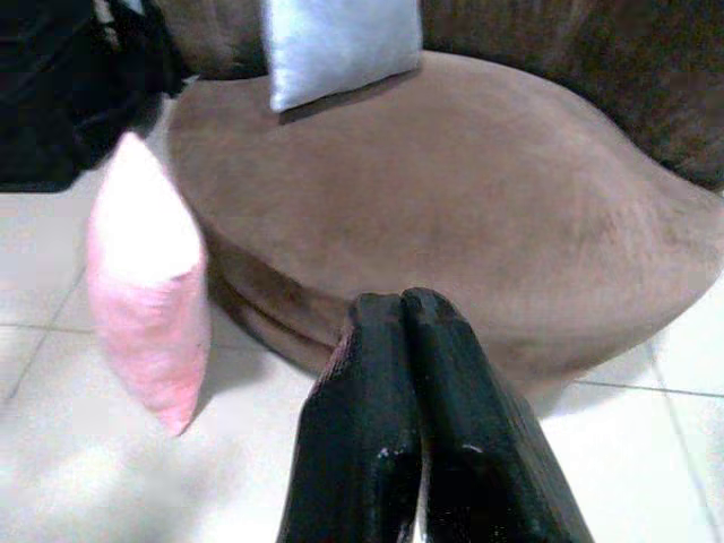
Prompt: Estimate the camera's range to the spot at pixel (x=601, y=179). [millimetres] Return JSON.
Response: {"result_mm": 559}

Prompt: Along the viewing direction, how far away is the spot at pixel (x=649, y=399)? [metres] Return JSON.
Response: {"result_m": 0.808}

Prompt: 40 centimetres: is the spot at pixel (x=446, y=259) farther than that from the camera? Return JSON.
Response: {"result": true}

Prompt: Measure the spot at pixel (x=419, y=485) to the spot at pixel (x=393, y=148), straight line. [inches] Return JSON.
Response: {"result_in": 20.5}

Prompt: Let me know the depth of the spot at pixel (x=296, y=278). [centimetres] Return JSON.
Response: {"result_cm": 50.1}

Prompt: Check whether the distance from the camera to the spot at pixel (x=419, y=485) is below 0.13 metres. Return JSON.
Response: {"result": true}

